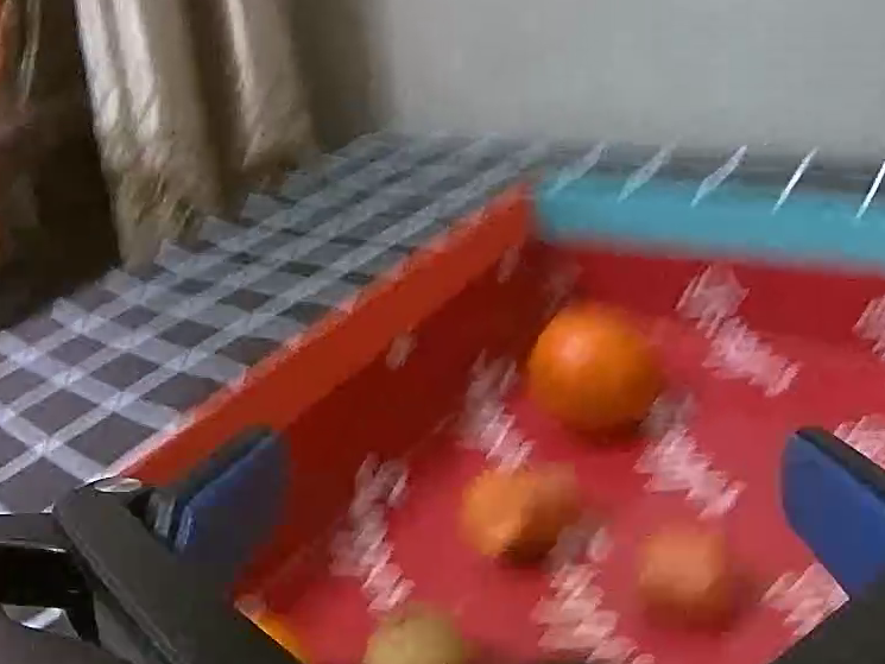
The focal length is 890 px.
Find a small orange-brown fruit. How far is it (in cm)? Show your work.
Pixel: (514, 516)
Opposite edges: (459, 519), (580, 511)
Size in pixels = sqrt((580 - 459)^2 + (519 - 511)^2) = 121 px
Real size ≈ 3.4 cm
Depth = focal length * real size / size in pixels = 890 * 3.4 / 121 = 25.0 cm
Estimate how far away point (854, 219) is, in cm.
28.6
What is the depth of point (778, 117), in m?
0.549
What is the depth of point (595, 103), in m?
0.616
